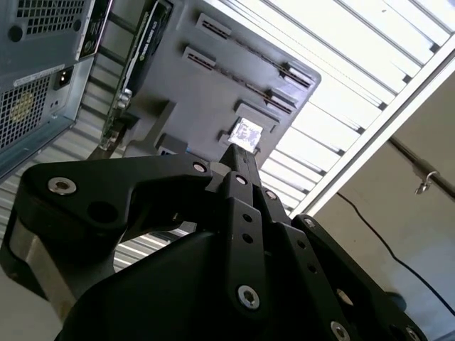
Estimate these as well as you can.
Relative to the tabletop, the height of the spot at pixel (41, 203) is twelve inches.
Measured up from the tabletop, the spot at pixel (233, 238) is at twelve inches.
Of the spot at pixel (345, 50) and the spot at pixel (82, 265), the spot at pixel (82, 265) is higher.
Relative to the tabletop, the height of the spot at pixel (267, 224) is eleven inches.
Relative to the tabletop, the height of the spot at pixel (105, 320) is thirteen inches.
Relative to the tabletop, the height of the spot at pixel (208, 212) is ten inches.
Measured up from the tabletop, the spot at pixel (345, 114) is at zero inches.
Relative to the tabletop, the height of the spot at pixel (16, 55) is six inches.
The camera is fourteen inches above the tabletop.
